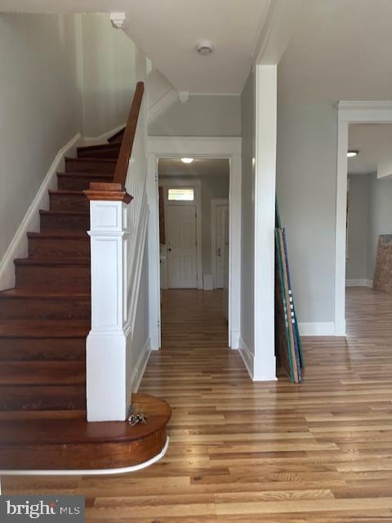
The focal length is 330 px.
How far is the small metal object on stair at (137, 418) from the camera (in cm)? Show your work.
Edges: (127, 419), (146, 419)
Physical size ~ 10.1 cm
Size in the image = 146 - 127 = 19 px
Distance = focal length * physical size / size in the image = 330 * 10.1 / 19 = 175.4 cm
